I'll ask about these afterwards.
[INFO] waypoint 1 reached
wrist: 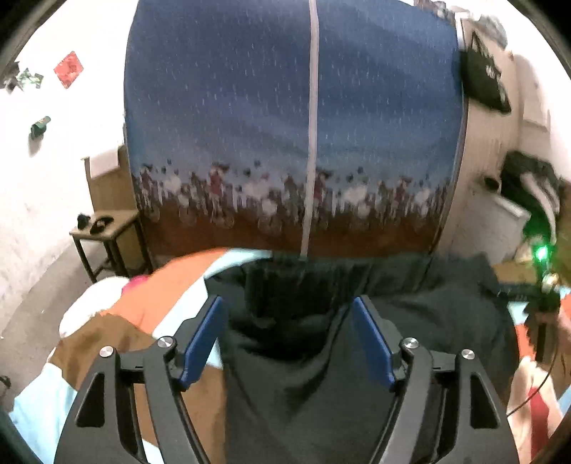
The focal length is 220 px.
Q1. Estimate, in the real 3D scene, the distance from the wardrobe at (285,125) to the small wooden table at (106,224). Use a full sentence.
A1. The wardrobe at (285,125) and the small wooden table at (106,224) are 81.4 centimetres apart.

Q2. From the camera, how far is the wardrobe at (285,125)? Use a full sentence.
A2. The wardrobe at (285,125) appears at a camera distance of 67.1 centimetres.

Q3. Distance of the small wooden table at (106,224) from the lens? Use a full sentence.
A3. The small wooden table at (106,224) appears at a camera distance of 68.4 centimetres.

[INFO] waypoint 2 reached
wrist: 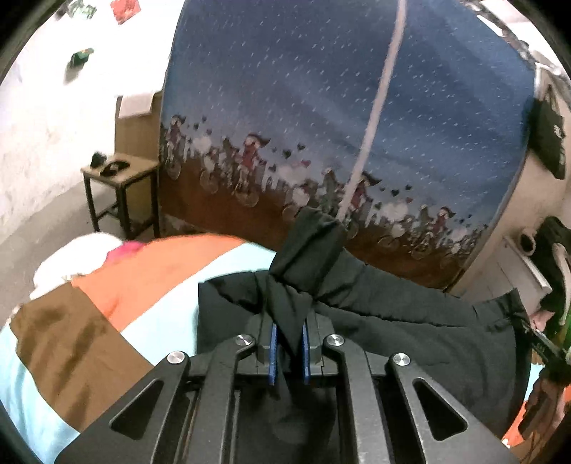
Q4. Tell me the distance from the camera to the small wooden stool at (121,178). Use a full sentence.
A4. From where the picture was taken, the small wooden stool at (121,178) is about 59.2 centimetres away.

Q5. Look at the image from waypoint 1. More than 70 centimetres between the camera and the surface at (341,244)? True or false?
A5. True

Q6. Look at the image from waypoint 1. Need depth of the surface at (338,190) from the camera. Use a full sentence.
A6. In camera coordinates, the surface at (338,190) has a depth of 79.2 centimetres.

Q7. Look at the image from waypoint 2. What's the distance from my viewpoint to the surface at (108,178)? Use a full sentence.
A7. The z-distance from the camera to the surface at (108,178) is 57.2 centimetres.

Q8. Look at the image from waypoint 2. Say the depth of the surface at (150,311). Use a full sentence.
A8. Relative to the camera, the surface at (150,311) sits at a depth of 21.3 centimetres.

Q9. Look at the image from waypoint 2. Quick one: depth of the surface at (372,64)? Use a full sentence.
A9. The surface at (372,64) is at a depth of 46.0 centimetres.

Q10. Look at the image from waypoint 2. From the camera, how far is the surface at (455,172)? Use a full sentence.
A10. The surface at (455,172) has a depth from the camera of 58.3 centimetres.

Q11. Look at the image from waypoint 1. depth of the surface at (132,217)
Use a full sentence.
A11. The depth of the surface at (132,217) is 76.5 centimetres.

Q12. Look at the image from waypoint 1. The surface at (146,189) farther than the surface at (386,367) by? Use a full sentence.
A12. The depth of the surface at (146,189) minus the depth of the surface at (386,367) comes out to 69.7 centimetres.

